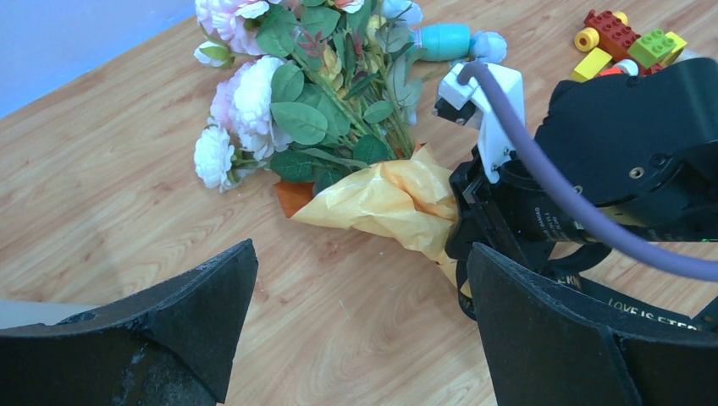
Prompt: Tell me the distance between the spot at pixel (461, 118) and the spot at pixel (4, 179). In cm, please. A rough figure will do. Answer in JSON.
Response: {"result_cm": 57}

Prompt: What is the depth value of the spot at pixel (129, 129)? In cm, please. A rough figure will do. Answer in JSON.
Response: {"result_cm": 48}

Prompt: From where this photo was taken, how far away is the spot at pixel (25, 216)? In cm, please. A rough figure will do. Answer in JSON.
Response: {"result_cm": 45}

